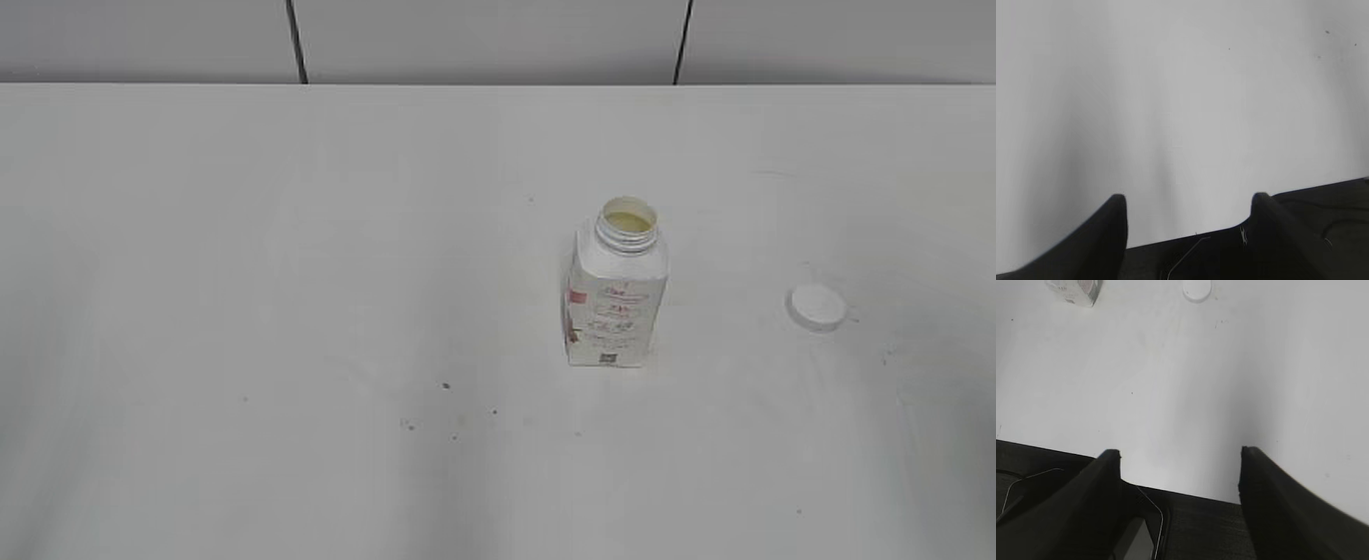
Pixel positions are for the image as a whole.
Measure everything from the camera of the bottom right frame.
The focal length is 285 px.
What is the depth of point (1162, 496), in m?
1.01
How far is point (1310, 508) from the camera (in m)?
0.07
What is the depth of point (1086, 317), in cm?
39.3
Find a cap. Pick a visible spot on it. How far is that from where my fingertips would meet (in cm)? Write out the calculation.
Where the fingertips would meet: at (1181, 469), depth ≈ 12.1 cm
Cap: at (1197, 289), depth ≈ 39.1 cm
Forward = object depth - fingertip depth = 39.1 - 12.1 = 27.0 cm
Right of the fingertips ≈ 2.0 cm
Down from the fingertips ≈ -18.8 cm
Straight-line distance = √(forward² + right² + down²) = √(27.0² + 2.0² + (-18.8)²) = 33.0 cm
